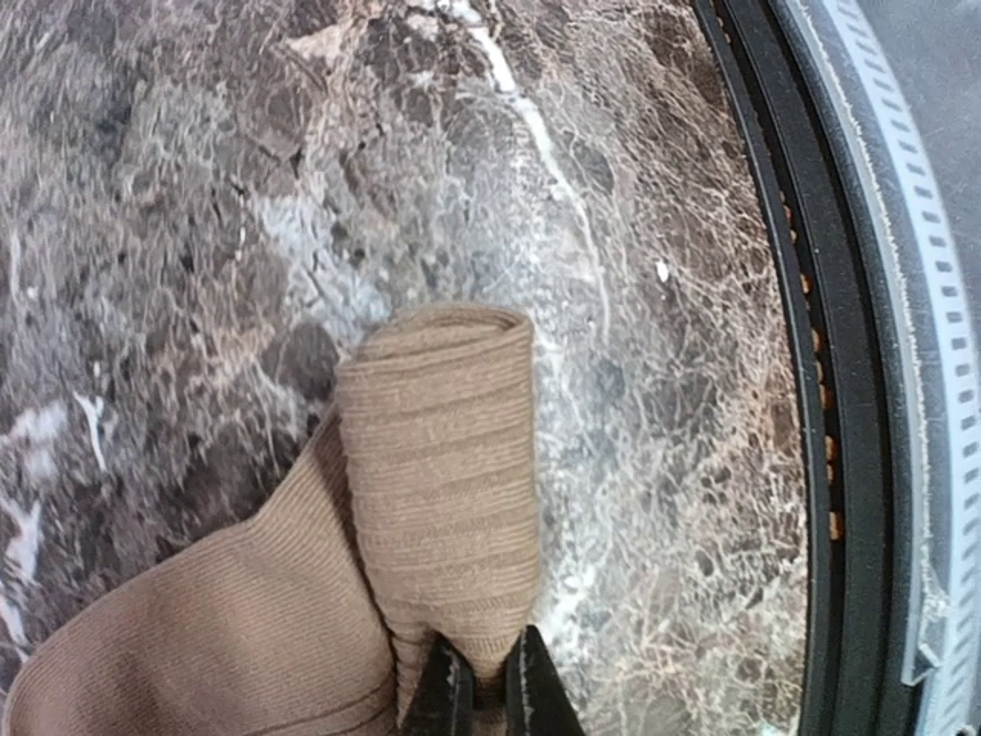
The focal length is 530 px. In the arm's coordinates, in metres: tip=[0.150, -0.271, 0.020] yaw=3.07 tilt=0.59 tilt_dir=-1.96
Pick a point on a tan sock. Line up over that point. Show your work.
Tan sock: at (434, 394)
Spot straight below the gripper: (490, 649)
Offset right in the picture ≈ -0.011 m
Offset up in the picture ≈ 0.048 m
Picture right, in the arm's axes = (cos(yaw), sin(yaw)) = (cos(3.07), sin(3.07)) = (-0.997, 0.072)
Picture up, in the arm's axes = (-sin(yaw), cos(yaw)) = (-0.072, -0.997)
Move = offset right × picture right + offset up × picture up = -0.011 × (-0.997, 0.072) + 0.048 × (-0.072, -0.997) = (0.008, -0.049) m
Goal = tip + move = (0.150, -0.271) + (0.008, -0.049) = (0.158, -0.320) m
Length of the move = √(0.008² + (-0.049)²) = 0.050 m
Already lined up (within 0.02 m)? 0.050 ≥ 0.02, so no
